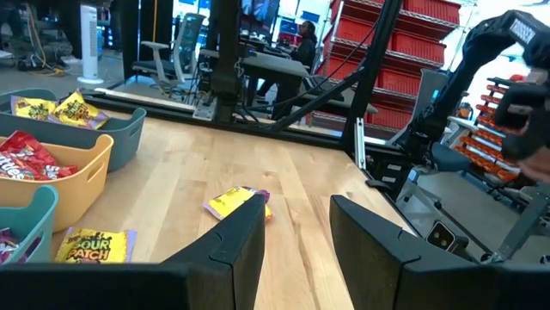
Does the point at (165, 54) appear closer to the camera than the point at (114, 184) in this picture? Answer yes or no.
no
i need the depth for the point at (308, 89)
A rough figure will do.
about 4 feet
At what distance from the camera does the point at (439, 81) appear? A rough figure will do.
about 8 feet
Please tell me the depth of the point at (295, 15) as seen from the camera. A rough figure will do.
about 11 feet
Given 6 feet, is the point at (313, 141) nearer the camera than that? Answer yes or no.
yes
If you measured straight from the point at (308, 89) to the point at (439, 81) with a ruler, what would you get? A rough figure will do.
about 6 feet
Is the separation between the point at (229, 105) and the camera under 1 foot? Answer yes or no.
no
